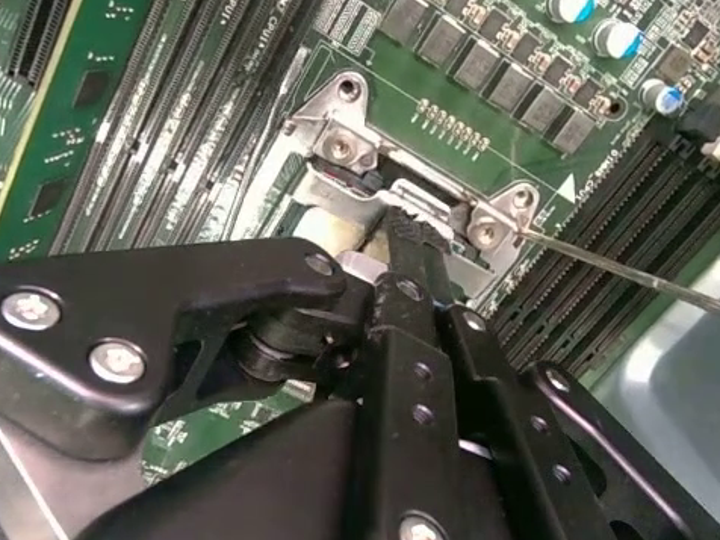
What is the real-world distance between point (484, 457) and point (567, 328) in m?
0.104

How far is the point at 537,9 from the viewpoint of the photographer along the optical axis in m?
0.144

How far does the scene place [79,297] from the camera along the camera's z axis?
0.073 metres

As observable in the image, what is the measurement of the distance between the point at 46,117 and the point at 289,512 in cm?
10.0

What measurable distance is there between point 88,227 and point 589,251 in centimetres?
13.9

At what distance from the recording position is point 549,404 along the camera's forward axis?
0.368 feet

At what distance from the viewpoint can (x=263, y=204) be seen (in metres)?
0.162

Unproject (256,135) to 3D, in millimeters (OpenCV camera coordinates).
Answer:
(-26, -34, 154)

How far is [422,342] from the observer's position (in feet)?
0.331

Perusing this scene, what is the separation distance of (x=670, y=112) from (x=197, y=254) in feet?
0.404

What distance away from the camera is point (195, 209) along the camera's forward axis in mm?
162

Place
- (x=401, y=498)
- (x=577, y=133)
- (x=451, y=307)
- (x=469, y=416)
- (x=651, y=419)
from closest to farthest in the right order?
1. (x=401, y=498)
2. (x=469, y=416)
3. (x=451, y=307)
4. (x=577, y=133)
5. (x=651, y=419)

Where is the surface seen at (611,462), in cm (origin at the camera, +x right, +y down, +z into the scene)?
(4.4, 3.4, 10.4)

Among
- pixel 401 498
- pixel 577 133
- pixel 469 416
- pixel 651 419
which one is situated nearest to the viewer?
pixel 401 498

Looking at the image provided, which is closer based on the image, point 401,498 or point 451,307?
point 401,498

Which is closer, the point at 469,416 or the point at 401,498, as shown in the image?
the point at 401,498

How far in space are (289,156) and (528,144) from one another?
0.063 metres

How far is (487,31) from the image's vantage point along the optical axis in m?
0.145

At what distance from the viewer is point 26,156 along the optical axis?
124 mm

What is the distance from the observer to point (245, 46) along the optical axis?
14.4 centimetres

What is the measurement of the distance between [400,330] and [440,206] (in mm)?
66

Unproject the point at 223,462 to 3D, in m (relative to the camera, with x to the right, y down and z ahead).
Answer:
(-0.015, 0.022, 0.067)

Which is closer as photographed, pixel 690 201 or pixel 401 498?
pixel 401 498
